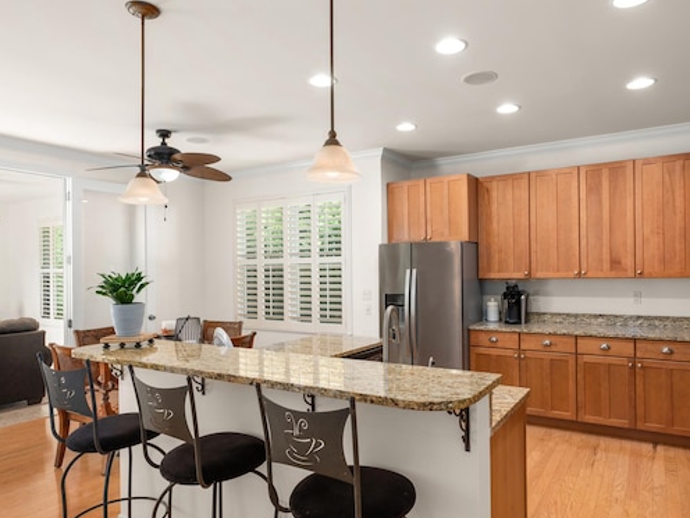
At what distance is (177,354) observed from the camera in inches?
89.4

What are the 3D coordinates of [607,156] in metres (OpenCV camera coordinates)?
(2.45, -0.95, 4.28)

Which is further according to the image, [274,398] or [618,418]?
[618,418]

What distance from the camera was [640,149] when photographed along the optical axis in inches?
163

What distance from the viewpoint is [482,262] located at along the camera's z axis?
4671 mm

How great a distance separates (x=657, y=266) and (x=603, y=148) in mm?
1211

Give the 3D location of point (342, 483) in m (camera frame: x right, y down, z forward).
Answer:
(-0.01, 0.77, 1.61)

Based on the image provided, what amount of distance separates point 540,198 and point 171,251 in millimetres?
4326

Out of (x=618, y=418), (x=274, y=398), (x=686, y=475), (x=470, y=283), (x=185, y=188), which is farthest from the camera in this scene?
(x=185, y=188)

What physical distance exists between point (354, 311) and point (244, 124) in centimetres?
219

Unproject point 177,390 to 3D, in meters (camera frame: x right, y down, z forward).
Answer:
(-0.62, 0.49, 1.80)

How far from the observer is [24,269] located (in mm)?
8666

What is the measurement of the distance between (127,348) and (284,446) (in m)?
1.34

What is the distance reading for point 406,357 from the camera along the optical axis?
4461mm

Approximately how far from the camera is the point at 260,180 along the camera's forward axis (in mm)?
5904

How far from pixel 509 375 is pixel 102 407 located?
3420 millimetres

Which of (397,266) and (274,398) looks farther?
(397,266)

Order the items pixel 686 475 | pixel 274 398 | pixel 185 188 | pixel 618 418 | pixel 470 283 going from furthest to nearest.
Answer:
1. pixel 185 188
2. pixel 470 283
3. pixel 618 418
4. pixel 686 475
5. pixel 274 398

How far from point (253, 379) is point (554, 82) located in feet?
8.92

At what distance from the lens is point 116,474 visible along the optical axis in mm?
3418

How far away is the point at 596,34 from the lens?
96.0 inches

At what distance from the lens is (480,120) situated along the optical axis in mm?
3873

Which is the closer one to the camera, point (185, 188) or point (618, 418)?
point (618, 418)
